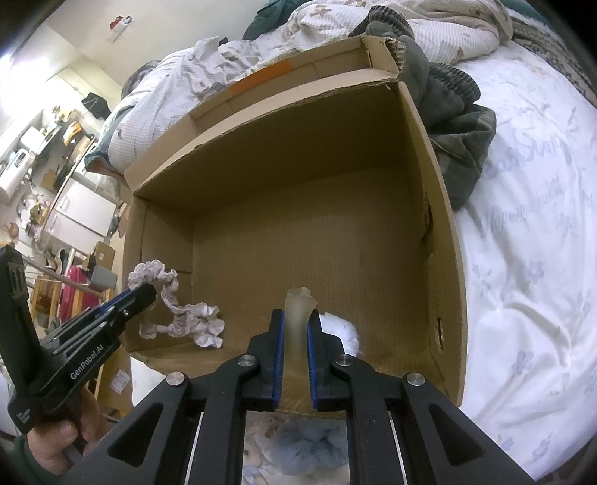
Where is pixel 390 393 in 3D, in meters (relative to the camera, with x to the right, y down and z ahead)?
(0.031, 0.045, 0.063)

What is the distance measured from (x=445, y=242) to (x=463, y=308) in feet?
0.111

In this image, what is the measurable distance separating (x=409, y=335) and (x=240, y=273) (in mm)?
182

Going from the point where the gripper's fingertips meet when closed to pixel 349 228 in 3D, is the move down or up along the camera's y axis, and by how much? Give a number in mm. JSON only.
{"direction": "up", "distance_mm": 64}

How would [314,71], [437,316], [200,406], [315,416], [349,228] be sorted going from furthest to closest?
[314,71] → [349,228] → [437,316] → [315,416] → [200,406]

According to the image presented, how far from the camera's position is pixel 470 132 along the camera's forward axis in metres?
0.134

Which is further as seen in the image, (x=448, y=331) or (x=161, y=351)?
(x=161, y=351)

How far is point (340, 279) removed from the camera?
20.0 cm

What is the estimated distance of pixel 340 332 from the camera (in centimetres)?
17.1

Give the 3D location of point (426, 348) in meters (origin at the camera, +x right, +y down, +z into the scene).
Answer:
(0.107, 0.074, 0.156)

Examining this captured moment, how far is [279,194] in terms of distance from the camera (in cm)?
24.1

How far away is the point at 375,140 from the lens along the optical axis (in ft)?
0.513

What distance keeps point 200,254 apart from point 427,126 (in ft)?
0.982

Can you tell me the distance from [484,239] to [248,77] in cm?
34.8

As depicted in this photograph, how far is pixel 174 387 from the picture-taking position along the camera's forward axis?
0.059 metres

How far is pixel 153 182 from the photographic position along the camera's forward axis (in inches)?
7.63

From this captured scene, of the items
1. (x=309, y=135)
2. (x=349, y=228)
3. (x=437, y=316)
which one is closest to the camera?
(x=437, y=316)

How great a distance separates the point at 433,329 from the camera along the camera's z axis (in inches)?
5.53

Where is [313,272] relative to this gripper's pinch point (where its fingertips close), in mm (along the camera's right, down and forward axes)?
(14, -23, 83)

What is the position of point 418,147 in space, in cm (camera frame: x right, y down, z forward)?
(6.9, -6.3, 10.6)

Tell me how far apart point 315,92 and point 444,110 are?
0.432 feet

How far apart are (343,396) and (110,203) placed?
3.097 meters

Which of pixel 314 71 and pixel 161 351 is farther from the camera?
pixel 314 71

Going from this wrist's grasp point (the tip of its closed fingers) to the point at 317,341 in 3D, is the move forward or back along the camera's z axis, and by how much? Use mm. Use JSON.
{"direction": "back", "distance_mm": 38}

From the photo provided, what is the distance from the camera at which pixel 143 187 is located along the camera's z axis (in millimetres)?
199

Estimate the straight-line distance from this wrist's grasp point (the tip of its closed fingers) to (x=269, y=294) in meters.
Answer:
0.102
